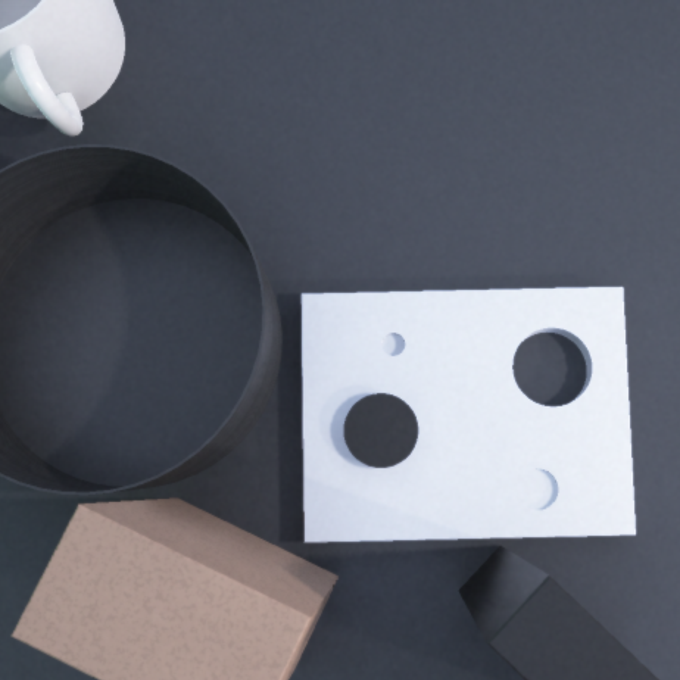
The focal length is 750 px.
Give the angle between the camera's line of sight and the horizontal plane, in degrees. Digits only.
78
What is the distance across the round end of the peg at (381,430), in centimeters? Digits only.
4
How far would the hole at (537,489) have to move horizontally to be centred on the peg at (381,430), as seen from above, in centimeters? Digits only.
9
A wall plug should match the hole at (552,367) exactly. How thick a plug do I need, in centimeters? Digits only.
4
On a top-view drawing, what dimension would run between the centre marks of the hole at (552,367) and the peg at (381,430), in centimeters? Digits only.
10
